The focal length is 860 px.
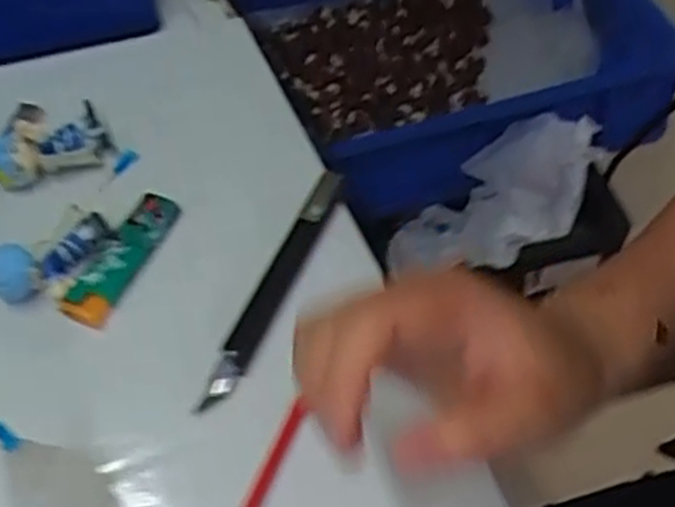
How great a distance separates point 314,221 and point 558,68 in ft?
2.30

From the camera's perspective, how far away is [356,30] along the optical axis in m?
1.14

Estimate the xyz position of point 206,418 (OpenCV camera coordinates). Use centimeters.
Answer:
(-5.8, 7.3, 37.8)

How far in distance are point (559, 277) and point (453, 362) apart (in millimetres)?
746

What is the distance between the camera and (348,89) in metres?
1.10

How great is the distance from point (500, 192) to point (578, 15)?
29.5cm

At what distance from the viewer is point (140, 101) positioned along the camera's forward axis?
2.070 feet

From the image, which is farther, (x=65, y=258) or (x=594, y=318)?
(x=65, y=258)

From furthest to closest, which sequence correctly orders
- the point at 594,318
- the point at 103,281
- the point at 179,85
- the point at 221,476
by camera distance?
the point at 179,85 > the point at 103,281 > the point at 221,476 > the point at 594,318

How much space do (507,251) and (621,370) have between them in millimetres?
597

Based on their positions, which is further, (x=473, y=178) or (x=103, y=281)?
(x=473, y=178)

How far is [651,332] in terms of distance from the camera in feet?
1.09

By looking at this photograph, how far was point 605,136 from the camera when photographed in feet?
2.85

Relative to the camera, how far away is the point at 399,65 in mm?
1093

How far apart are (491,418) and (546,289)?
0.74 metres

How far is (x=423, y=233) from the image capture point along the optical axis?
3.087ft

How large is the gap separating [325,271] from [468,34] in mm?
740

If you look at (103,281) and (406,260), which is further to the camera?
(406,260)

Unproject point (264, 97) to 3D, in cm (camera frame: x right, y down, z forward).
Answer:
(-6.1, -13.1, 71.8)

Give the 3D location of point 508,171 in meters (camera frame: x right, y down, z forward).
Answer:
(0.182, -0.087, 0.909)

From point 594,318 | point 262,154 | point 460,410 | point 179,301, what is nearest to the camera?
point 460,410

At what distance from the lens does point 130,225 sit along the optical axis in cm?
43.6

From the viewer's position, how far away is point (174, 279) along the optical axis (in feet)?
2.89
